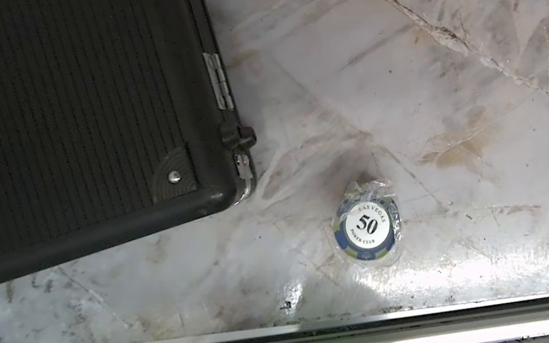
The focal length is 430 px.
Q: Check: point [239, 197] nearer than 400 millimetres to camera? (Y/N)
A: Y.
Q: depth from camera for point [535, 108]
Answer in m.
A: I'd estimate 0.257 metres.
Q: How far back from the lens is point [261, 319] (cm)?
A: Depth: 31.5 centimetres.
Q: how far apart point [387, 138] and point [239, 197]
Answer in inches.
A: About 4.0 inches.
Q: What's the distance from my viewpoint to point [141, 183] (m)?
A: Estimated at 0.255 metres.
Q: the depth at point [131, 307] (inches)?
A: It's roughly 13.1 inches from the lens.
